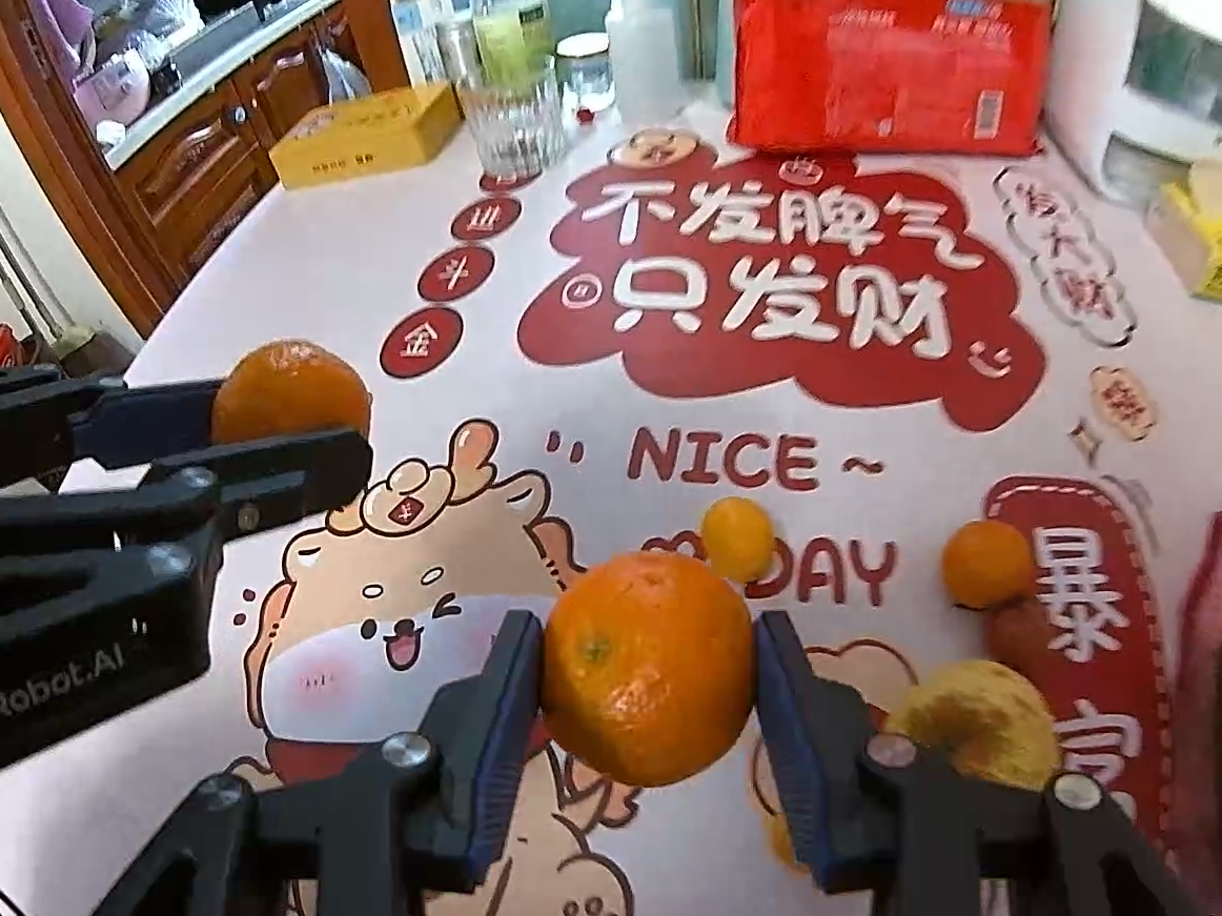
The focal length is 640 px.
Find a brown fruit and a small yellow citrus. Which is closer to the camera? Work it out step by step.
Brown fruit: at (1015, 629), depth ≈ 22.0 cm
Small yellow citrus: at (738, 534), depth ≈ 25.9 cm
Depths: 22.0 < 25.9
Closer: brown fruit
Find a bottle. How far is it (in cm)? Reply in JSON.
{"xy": [509, 20], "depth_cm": 46.8}
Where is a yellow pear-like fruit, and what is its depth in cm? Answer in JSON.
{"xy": [984, 720], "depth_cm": 17.3}
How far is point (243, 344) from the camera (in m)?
0.407
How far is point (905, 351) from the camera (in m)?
0.339
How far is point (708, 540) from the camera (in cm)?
26.4
